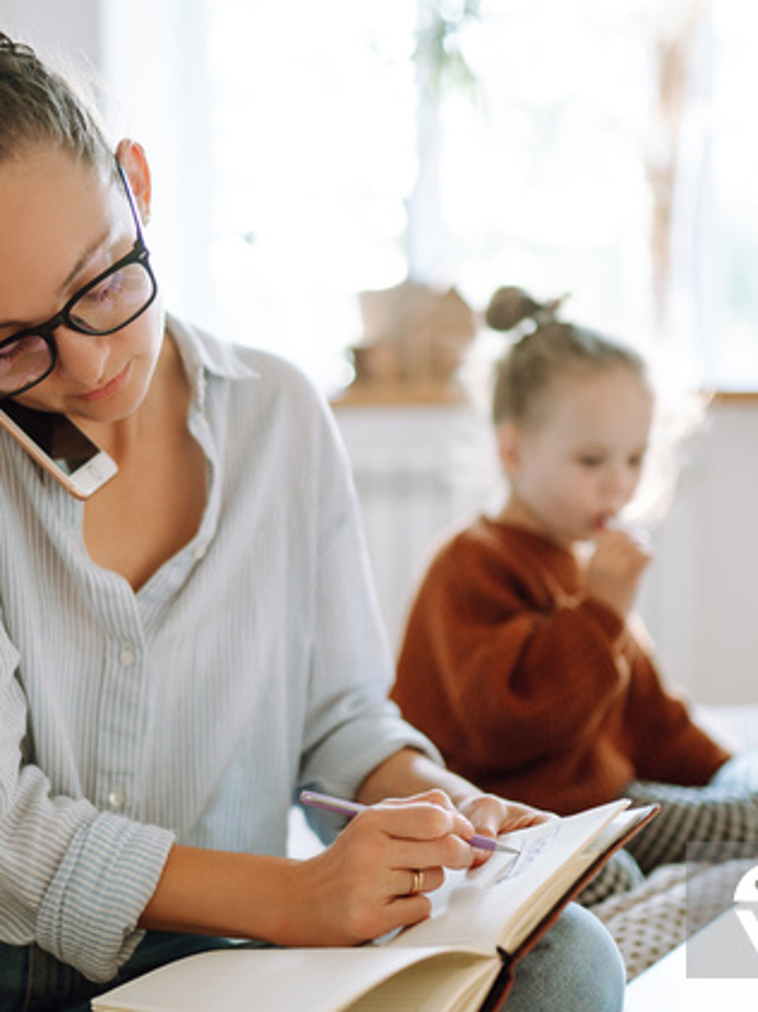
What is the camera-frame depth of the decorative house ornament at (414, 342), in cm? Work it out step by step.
Opposite edges: (335, 403), (456, 290)
Actual size parallel to the image plane ≈ 35.2 cm
Apparent size = √((456 - 335)² + (403 - 290)²) = 166 px
Focal length ≈ 1430 px
Depth = focal length × actual size / apparent size = 1430 × 35.2 / 166 = 303.2 cm
